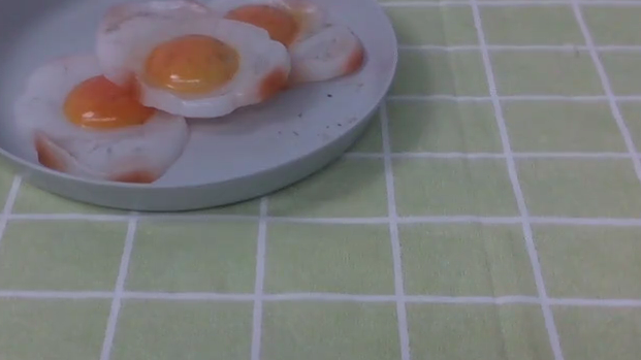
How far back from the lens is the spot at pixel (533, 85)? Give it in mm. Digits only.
415
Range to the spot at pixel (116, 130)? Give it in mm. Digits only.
371
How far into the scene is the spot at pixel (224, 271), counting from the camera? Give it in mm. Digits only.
321
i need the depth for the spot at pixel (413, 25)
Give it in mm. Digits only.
453
